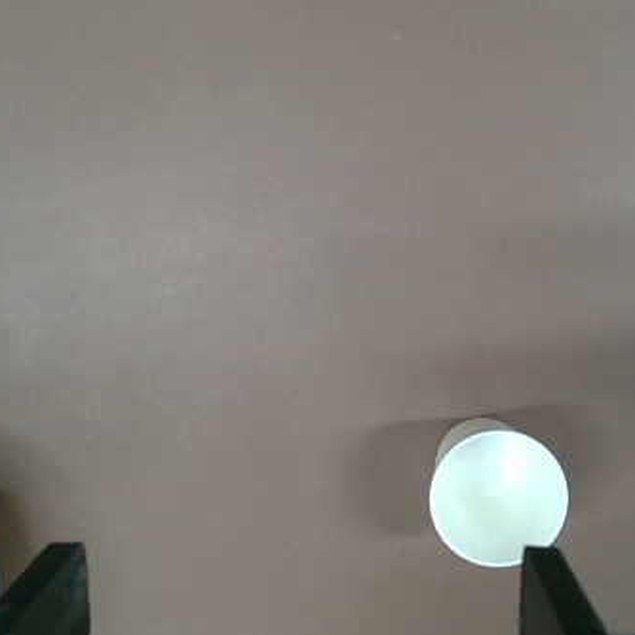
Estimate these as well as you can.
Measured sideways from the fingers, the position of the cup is 4.5 inches right.
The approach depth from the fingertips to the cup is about 10.7 inches.
